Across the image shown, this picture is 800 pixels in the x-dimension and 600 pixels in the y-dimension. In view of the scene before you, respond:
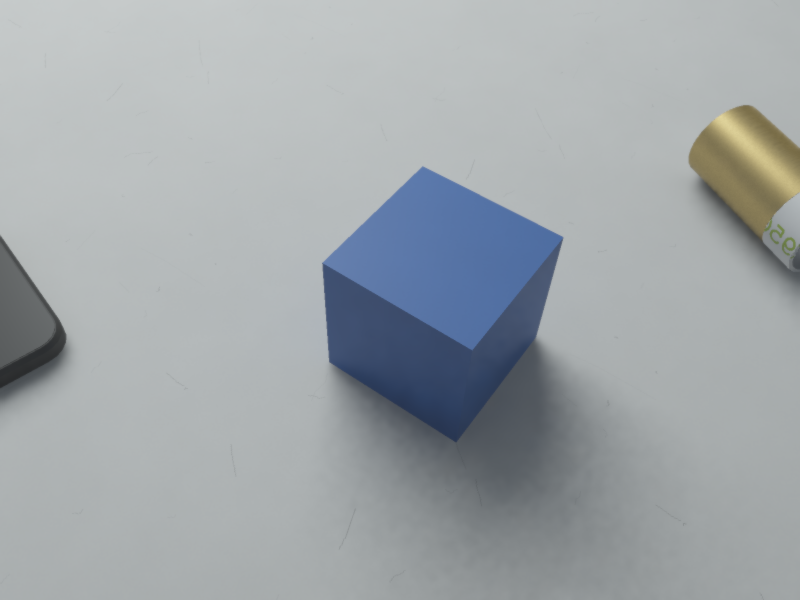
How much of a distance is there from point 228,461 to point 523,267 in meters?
0.109

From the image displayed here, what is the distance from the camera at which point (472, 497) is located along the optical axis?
25.0cm

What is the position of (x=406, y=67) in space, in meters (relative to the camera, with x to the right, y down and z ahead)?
(0.003, -0.109, 0.383)

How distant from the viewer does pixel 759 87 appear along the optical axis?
1.252 feet

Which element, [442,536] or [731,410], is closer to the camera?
[442,536]

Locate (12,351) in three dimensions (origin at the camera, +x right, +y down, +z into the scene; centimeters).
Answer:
(-12.7, 1.7, 26.9)

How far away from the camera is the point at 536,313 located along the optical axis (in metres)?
0.269

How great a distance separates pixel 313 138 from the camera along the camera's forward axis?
350 millimetres

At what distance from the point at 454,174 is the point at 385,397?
0.367 ft

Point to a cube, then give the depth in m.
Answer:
(437,299), 0.232 m

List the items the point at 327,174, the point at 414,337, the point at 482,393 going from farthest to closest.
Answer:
the point at 327,174, the point at 482,393, the point at 414,337

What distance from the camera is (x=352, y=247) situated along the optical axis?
0.797 feet

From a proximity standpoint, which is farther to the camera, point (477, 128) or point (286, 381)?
point (477, 128)

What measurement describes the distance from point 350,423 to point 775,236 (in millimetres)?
170

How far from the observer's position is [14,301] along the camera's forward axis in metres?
0.281

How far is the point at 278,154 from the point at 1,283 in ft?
0.391

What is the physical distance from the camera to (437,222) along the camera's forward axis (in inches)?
9.85

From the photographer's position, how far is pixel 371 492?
0.822 ft
